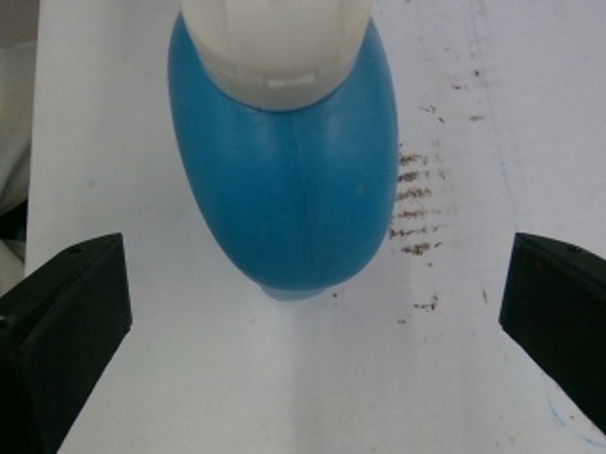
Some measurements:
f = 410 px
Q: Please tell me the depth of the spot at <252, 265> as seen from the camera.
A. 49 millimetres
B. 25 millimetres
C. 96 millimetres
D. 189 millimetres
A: C.
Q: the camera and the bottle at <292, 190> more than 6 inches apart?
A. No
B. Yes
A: A.
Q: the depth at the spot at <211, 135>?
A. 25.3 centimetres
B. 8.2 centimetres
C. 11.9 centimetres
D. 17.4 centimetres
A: B.
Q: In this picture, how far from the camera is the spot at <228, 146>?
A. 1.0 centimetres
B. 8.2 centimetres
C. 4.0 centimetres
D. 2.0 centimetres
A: B.
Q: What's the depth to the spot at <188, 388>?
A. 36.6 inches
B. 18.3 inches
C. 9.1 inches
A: C.
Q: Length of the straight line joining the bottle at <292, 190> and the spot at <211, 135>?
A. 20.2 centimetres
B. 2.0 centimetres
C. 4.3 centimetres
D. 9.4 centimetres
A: B.
